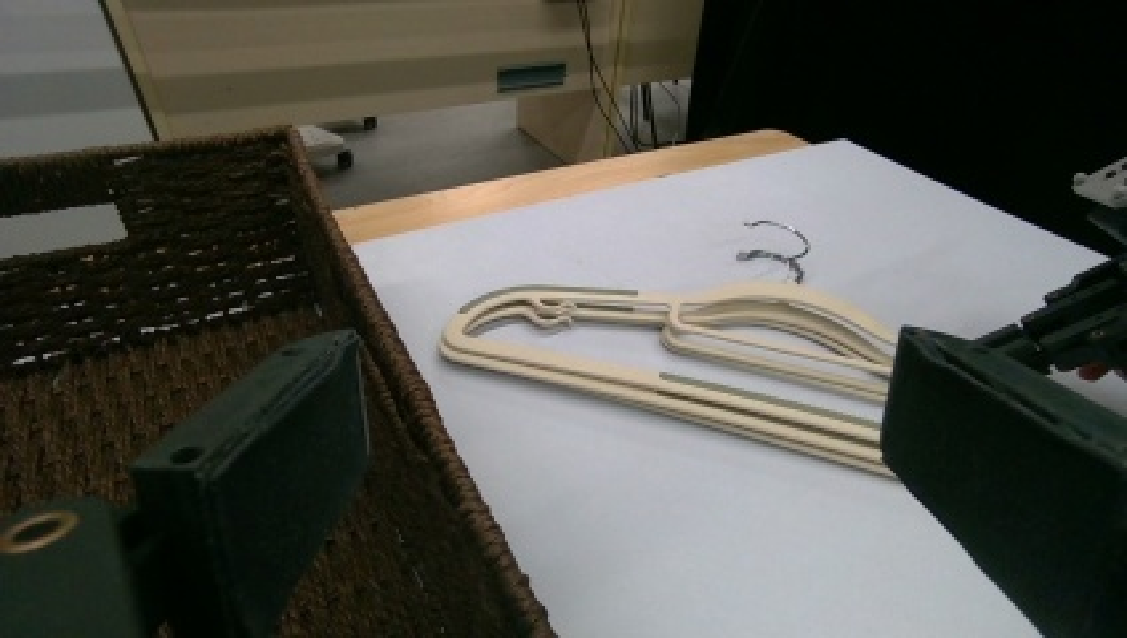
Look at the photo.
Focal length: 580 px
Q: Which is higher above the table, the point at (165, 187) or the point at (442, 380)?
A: The point at (165, 187) is higher.
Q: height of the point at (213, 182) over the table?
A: It's 9.4 cm up.
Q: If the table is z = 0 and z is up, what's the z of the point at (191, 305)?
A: It's 2.1 cm up.
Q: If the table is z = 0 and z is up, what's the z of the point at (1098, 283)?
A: Its height is 7.6 cm.
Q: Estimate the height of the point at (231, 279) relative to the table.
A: Its height is 3.2 cm.
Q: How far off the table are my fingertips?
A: The tips are 16.9 cm up.
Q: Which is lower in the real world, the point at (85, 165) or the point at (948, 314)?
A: The point at (948, 314) is lower.
